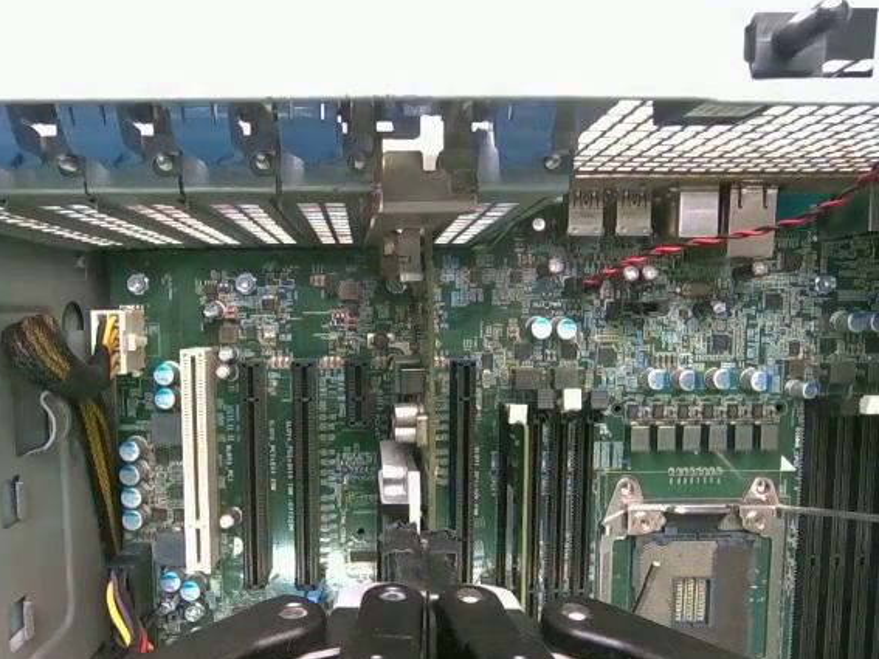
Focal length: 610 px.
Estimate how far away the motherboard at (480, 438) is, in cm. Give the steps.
Actual size: about 27.4 cm
Endpoints: (122, 443), (807, 435)
Size in pixels = sqrt((807 - 122)^2 + (443 - 435)^2) = 685 px
Distance from the camera = focal length * actual size / size in pixels = 610 * 27.4 / 685 = 24.4 cm
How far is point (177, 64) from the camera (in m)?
0.087
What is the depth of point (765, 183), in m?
0.209
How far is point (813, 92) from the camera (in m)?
0.091
